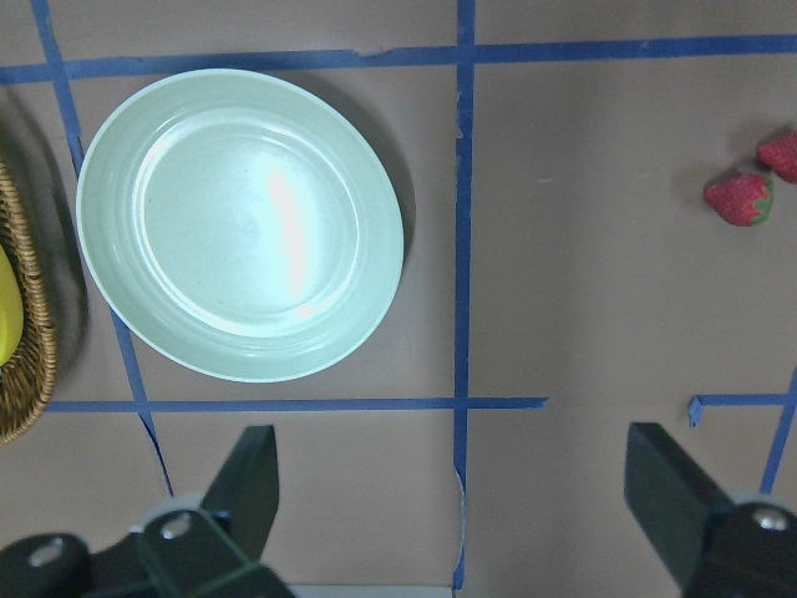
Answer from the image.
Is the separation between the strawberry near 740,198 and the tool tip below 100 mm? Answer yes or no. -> no
